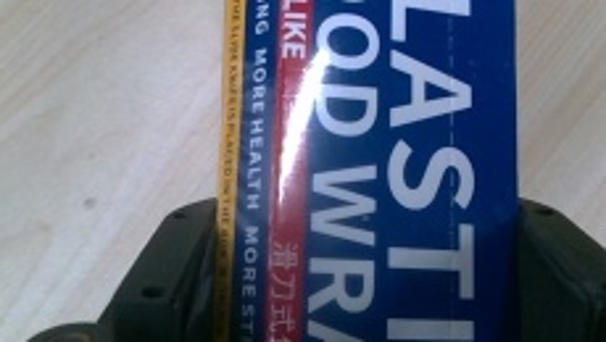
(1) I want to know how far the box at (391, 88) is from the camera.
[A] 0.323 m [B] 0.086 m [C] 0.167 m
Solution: B
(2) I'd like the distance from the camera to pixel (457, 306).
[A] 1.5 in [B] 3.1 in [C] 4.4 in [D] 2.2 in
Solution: B
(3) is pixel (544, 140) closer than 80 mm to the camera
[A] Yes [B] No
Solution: B
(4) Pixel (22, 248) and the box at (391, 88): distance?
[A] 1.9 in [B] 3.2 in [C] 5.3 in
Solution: C
